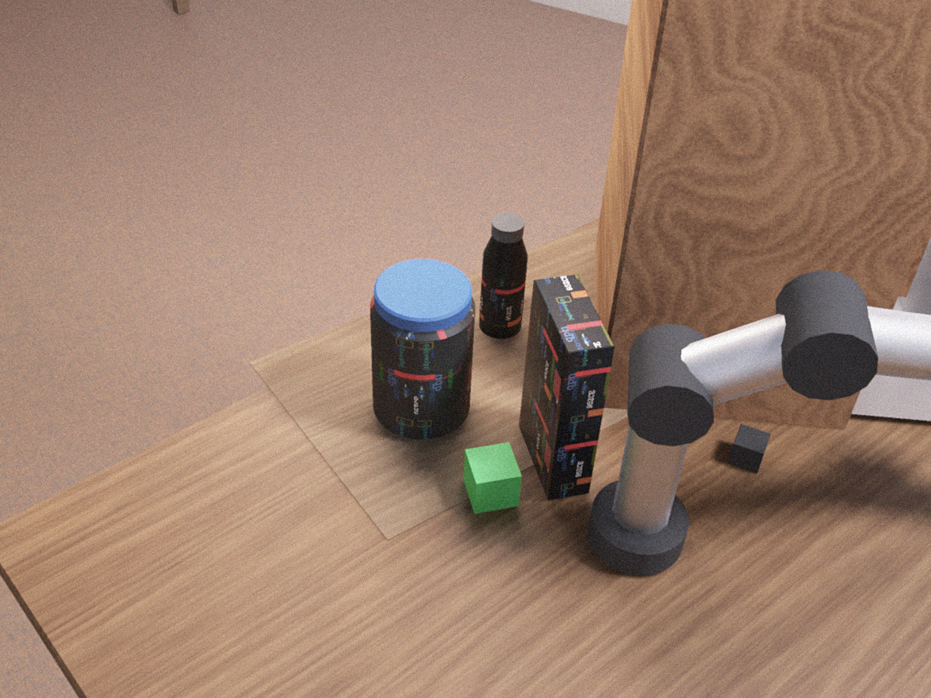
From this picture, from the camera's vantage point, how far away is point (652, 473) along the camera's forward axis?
0.794 metres

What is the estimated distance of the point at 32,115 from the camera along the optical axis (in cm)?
289.9

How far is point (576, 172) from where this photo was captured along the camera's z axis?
109.90 inches

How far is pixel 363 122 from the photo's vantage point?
293.4 cm

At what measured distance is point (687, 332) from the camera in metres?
0.762

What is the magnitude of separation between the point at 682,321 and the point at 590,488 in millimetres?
163

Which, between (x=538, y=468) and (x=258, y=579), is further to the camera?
(x=538, y=468)

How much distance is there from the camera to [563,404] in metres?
0.829

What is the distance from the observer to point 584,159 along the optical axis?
2.840 metres

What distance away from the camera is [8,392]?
2.134 m

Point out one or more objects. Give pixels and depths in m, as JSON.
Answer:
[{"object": "bottle", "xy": [503, 278], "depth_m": 1.004}, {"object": "block", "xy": [492, 478], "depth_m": 0.873}]

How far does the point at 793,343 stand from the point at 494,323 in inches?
15.81

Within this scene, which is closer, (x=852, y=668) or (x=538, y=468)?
(x=852, y=668)

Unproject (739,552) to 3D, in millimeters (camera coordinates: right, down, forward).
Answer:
(223, 165, 876)

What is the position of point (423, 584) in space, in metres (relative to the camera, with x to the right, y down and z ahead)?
(-0.033, 0.184, 0.842)

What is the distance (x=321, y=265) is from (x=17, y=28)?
1.518 m

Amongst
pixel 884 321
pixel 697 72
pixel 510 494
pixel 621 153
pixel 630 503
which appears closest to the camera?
pixel 884 321

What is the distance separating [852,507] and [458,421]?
34.4 centimetres
